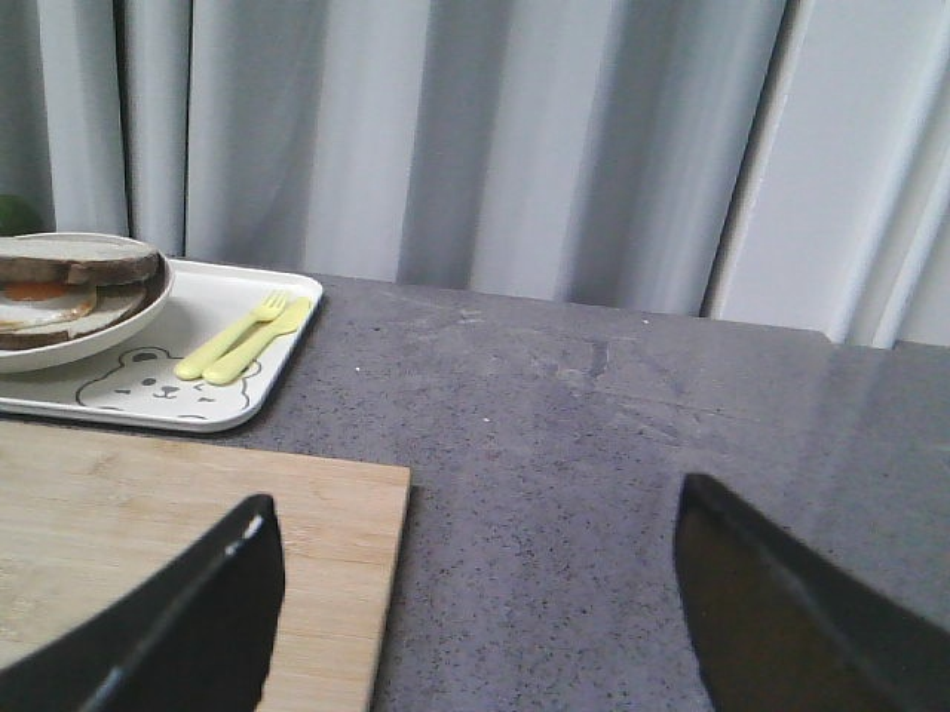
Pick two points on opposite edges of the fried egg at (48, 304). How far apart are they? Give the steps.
Physical span ~ 2.8 cm
Edge pixels: (48, 284), (48, 324)
Apparent span = 324 - 284 = 40 px
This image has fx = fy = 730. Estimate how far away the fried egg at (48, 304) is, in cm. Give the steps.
Distance = focal length * physical span / apparent span = 730 * 2.8 / 40 = 51.1 cm
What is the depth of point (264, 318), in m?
0.63
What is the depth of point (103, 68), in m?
0.69
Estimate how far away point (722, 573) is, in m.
0.10
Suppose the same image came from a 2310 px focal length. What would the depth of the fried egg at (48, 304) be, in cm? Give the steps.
Distance = focal length * physical span / apparent span = 2310 * 2.8 / 40 = 161.7 cm
